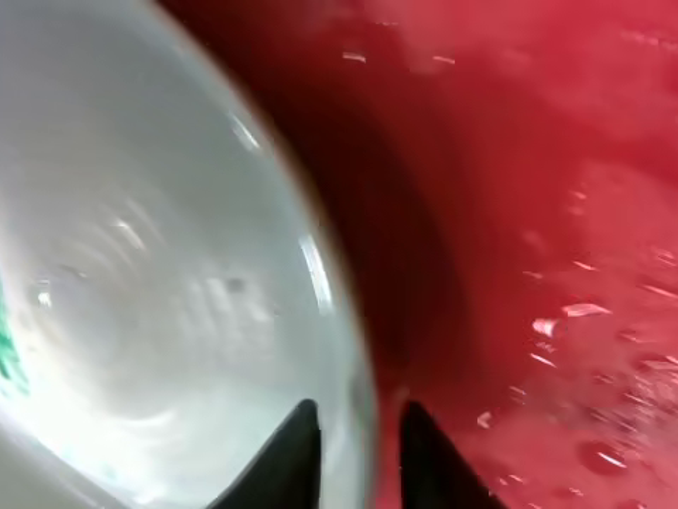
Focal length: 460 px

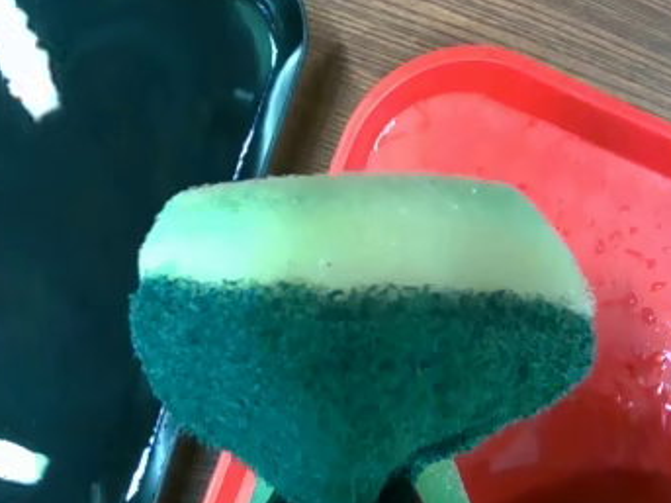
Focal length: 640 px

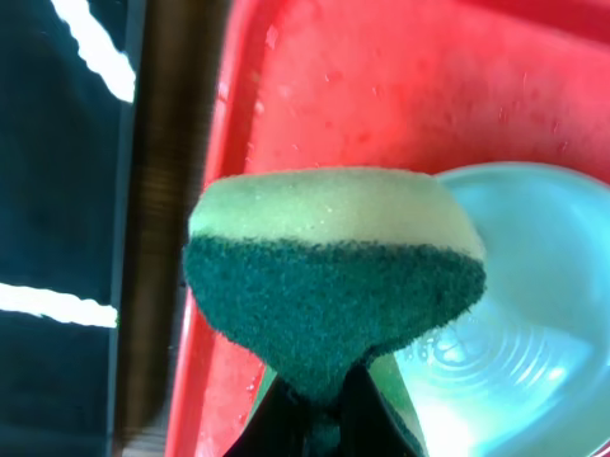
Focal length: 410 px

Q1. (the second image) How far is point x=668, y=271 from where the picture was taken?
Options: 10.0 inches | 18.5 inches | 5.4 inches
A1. 10.0 inches

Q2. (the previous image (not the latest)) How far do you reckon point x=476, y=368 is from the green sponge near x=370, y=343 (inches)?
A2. 0.5 inches.

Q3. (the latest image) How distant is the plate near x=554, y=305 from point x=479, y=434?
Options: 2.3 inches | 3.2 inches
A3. 3.2 inches

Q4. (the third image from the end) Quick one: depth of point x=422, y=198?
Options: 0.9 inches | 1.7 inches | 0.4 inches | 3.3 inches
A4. 3.3 inches

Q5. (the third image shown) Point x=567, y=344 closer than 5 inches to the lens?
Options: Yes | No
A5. No

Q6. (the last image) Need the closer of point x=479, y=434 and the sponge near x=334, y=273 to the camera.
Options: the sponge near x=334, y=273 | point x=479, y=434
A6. the sponge near x=334, y=273

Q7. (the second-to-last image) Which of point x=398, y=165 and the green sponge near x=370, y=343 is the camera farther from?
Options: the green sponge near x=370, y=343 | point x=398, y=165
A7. point x=398, y=165

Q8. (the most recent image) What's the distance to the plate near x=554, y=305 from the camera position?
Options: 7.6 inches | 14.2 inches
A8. 7.6 inches

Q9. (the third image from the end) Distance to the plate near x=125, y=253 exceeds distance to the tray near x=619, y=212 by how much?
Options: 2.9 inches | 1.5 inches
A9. 1.5 inches

